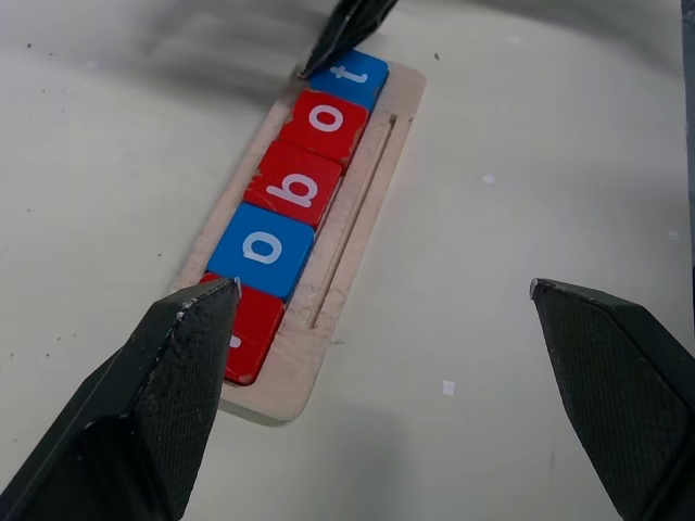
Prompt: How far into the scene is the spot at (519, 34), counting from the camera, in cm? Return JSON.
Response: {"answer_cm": 22.7}

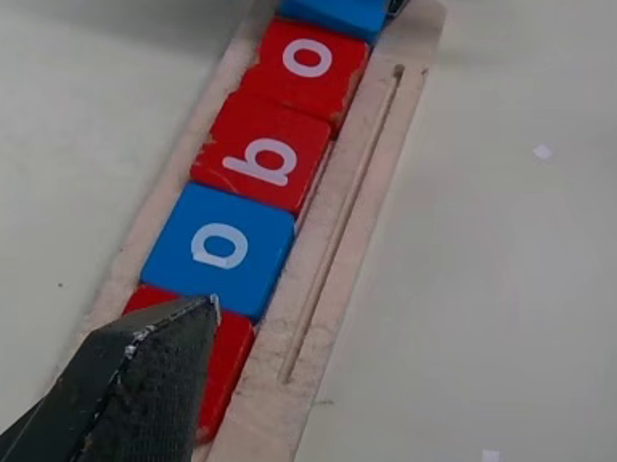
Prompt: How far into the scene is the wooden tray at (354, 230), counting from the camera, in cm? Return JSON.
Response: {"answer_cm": 17.2}

